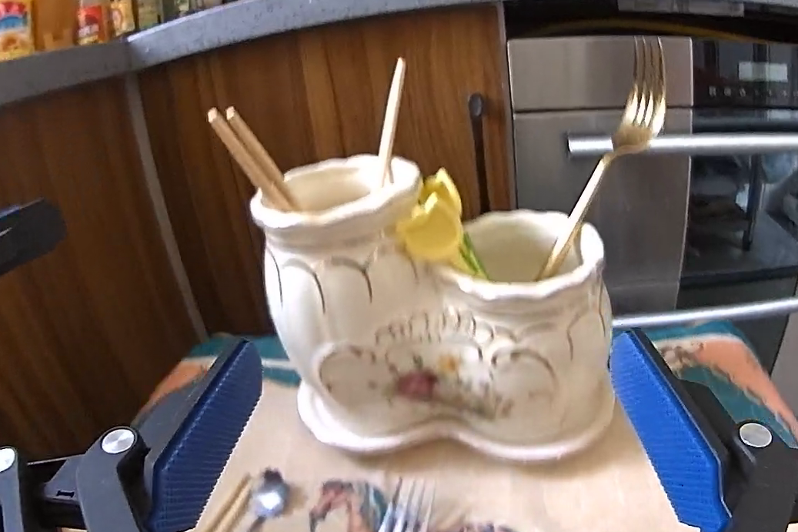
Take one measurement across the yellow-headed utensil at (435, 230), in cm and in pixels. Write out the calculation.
True size ≈ 2.8 cm
Edge pixels: (399, 242), (461, 223)
Size in the image = √((461 − 399)² + (242 − 223)²) = 65 px
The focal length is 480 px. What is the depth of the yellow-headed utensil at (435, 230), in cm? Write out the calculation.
Depth = focal length × true size ÷ size in the image = 480 × 2.8 ÷ 65 = 20.7 cm
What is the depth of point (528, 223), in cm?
24.6
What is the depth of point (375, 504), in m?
0.210
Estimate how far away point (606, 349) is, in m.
0.209
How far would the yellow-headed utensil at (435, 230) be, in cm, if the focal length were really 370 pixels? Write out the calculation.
Depth = focal length × true size ÷ size in the image = 370 × 2.8 ÷ 65 = 15.9 cm
